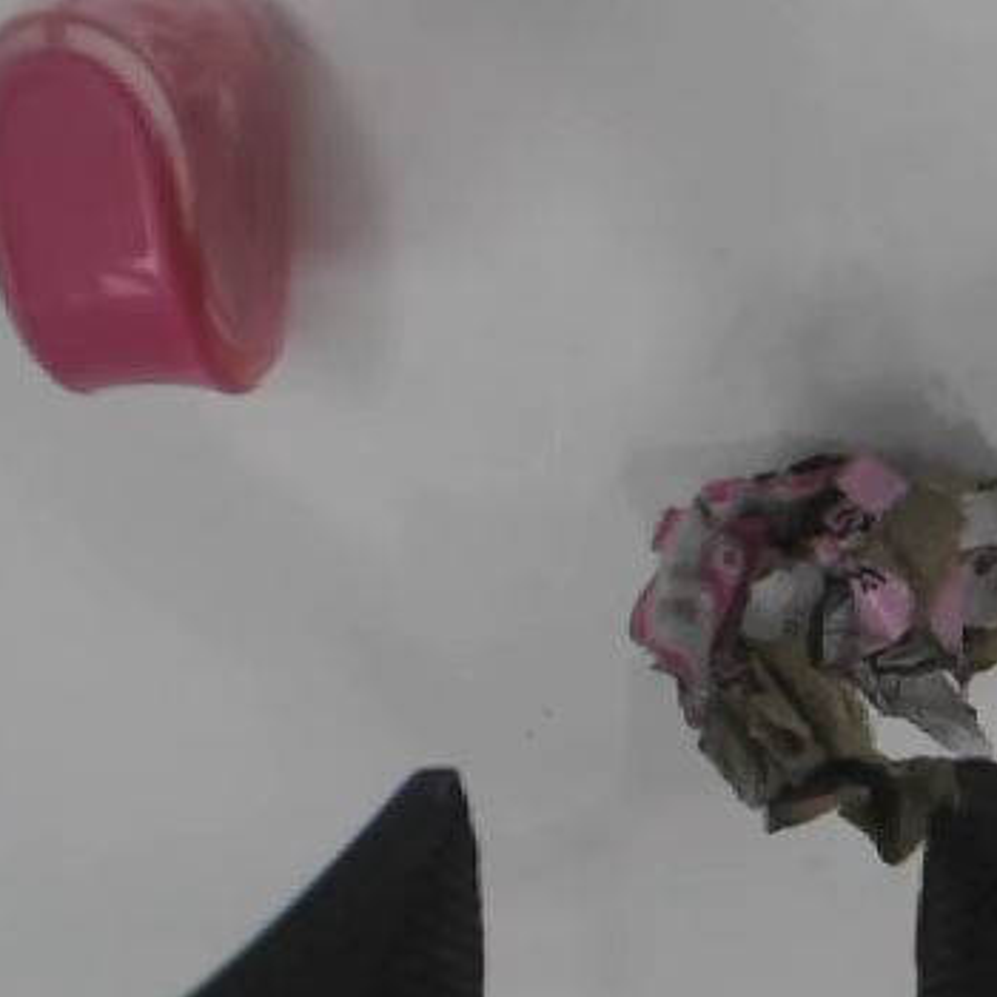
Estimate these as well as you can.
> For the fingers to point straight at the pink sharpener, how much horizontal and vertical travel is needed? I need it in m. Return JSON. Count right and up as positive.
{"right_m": -0.046, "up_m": 0.050}
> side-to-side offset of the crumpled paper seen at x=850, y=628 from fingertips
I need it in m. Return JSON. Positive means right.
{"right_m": 0.019}
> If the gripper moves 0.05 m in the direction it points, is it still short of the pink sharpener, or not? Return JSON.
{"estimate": false}
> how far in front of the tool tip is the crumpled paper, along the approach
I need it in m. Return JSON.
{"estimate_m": 0.038}
